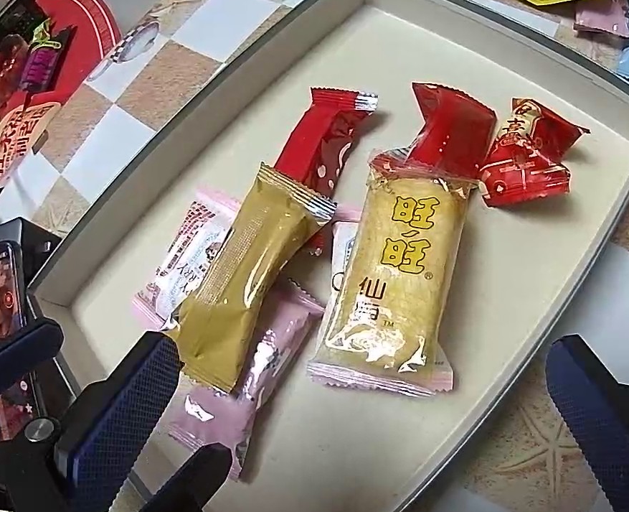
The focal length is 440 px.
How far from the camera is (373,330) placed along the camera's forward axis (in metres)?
0.165

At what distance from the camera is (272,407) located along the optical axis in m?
0.192

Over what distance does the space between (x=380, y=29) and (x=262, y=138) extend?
105 millimetres

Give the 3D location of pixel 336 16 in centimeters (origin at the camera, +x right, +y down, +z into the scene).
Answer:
(1.1, -15.3, 25.4)

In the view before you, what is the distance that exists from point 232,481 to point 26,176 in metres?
0.270

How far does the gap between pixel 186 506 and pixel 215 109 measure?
0.205 metres

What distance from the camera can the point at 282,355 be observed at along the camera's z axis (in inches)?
7.35

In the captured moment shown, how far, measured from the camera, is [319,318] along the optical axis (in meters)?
0.195

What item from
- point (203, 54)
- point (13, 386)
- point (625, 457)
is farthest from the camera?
point (203, 54)

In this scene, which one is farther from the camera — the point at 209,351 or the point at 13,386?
the point at 13,386

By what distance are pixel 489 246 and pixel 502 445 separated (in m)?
0.089

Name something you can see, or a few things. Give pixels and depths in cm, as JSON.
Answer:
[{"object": "long red packet", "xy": [320, 149], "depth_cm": 20.4}, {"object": "yellow rice-cracker pack", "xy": [399, 278], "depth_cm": 16.5}, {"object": "gold bar packet", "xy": [248, 286], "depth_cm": 17.9}, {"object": "shallow grey-rimmed tray", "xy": [212, 92], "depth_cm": 23.1}]

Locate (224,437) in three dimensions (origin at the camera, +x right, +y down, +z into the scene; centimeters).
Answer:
(-4.1, 8.0, 18.0)

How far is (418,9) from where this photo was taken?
9.13 inches

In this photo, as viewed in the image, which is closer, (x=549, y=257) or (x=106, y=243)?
(x=549, y=257)

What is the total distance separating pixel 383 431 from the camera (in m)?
0.176

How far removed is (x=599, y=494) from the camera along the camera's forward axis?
0.468 ft

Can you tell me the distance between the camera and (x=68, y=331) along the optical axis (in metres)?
0.229
